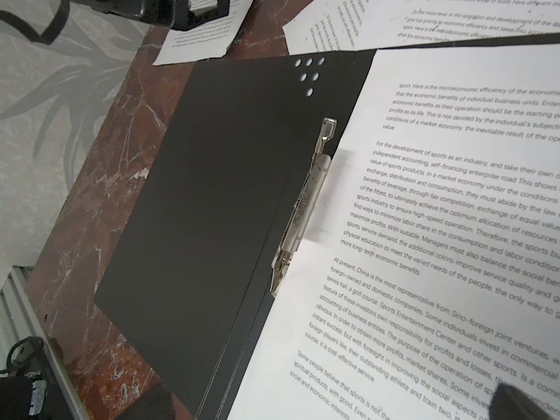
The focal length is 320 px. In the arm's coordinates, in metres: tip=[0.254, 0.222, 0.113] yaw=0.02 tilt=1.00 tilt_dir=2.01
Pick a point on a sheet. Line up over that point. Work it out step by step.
Sheet: pixel (532, 231)
Going straight down, the gripper lands at: (426, 382)
Error right in the image ≈ 0.064 m
Error up in the image ≈ 0.067 m
Image right, in the arm's axes = (cos(yaw), sin(yaw)) = (cos(0.02), sin(0.02)) = (1.000, 0.020)
Image up, in the arm's axes = (-sin(yaw), cos(yaw)) = (-0.020, 1.000)
Move = error right × image right + error up × image up = 0.064 × (1.000, 0.020) + 0.067 × (-0.020, 1.000) = (0.063, 0.068) m
New position = tip + move = (0.254, 0.222) + (0.063, 0.068) = (0.317, 0.290) m
Length of the move = √(0.063² + 0.068²) = 0.093 m
Already lined up (within 0.02 m)? 0.093 ≥ 0.02, so no
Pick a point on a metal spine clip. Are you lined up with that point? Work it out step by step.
Metal spine clip: pixel (300, 217)
Going straight down, the gripper lands at: (426, 382)
Error right in the image ≈ -0.070 m
Error up in the image ≈ 0.098 m
Image right, in the arm's axes = (cos(yaw), sin(yaw)) = (cos(0.02), sin(0.02)) = (1.000, 0.020)
Image up, in the arm's axes = (-sin(yaw), cos(yaw)) = (-0.020, 1.000)
Move = error right × image right + error up × image up = -0.070 × (1.000, 0.020) + 0.098 × (-0.020, 1.000) = (-0.072, 0.097) m
New position = tip + move = (0.254, 0.222) + (-0.072, 0.097) = (0.182, 0.319) m
Length of the move = √((-0.072)² + 0.097²) = 0.121 m
Lined up (within 0.02 m)? 0.121 ≥ 0.02, so no
